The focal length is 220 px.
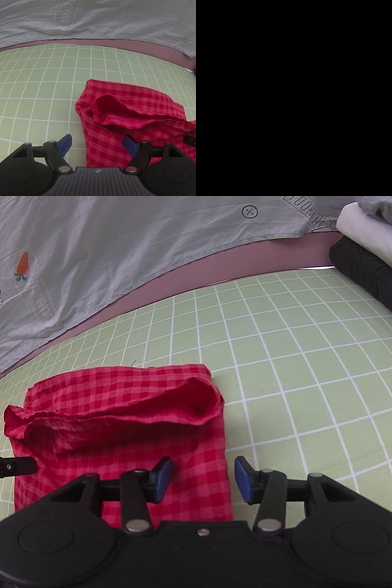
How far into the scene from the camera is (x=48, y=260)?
30.3 cm

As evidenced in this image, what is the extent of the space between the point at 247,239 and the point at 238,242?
1.8cm

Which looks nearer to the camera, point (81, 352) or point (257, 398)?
point (257, 398)

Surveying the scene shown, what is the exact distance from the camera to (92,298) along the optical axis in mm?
390

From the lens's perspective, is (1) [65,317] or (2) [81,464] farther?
(1) [65,317]

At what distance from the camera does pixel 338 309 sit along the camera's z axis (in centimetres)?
25.0

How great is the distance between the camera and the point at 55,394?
21.4cm

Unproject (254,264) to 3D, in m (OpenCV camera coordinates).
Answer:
(0.104, -0.236, 0.354)

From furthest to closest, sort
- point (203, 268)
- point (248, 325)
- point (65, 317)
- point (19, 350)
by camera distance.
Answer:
point (19, 350) > point (65, 317) > point (203, 268) > point (248, 325)

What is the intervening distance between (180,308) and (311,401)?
25.4cm

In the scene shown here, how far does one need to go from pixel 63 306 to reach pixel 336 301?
503 mm

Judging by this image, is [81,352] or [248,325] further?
[81,352]

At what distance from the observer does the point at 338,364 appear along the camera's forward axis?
0.198 metres

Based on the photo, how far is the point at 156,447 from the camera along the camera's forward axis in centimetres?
16.8

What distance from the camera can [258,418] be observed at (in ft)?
0.621

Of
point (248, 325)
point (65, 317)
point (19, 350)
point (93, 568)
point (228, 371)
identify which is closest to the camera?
point (93, 568)

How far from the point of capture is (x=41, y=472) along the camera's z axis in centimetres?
16.1

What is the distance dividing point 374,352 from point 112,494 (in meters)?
0.276

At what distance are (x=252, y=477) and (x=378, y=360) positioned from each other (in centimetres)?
21.0

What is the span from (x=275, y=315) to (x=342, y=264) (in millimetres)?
193

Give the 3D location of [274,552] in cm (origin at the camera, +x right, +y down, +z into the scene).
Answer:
(1.9, 3.9, 4.1)

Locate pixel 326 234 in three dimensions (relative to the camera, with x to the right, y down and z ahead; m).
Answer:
(0.242, -0.308, 0.293)

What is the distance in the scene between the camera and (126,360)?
301 mm
